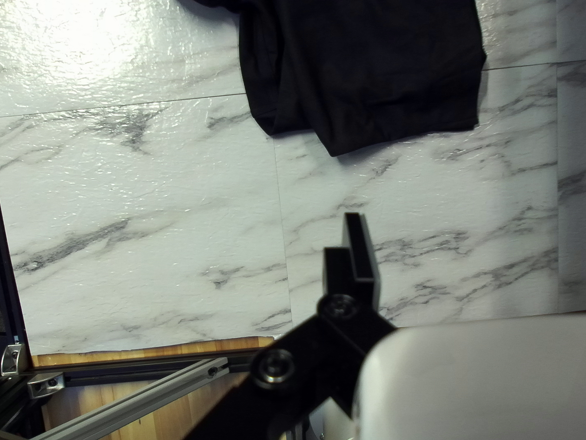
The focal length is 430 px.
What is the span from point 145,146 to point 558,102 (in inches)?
17.54

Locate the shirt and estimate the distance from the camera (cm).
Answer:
(380,73), 44.9 cm

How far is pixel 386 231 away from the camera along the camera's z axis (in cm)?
47.6

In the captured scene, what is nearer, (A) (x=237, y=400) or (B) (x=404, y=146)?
(A) (x=237, y=400)

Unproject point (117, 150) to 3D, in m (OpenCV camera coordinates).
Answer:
(-0.189, -0.075, 0.467)

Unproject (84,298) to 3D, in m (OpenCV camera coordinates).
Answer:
(-0.237, 0.089, 0.493)

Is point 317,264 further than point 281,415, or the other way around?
point 317,264

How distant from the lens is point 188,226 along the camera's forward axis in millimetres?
479

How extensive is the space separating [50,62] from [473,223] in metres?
0.486

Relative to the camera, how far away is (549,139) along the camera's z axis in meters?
0.458

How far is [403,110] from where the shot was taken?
0.455m

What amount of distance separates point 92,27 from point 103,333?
33.3 cm

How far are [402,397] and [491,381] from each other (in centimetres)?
1.5

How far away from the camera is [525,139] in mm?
459

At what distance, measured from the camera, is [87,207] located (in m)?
0.477

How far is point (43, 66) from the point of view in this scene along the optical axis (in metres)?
0.455

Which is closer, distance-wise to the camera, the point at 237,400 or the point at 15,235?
the point at 237,400

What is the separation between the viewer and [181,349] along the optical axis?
1.647 feet
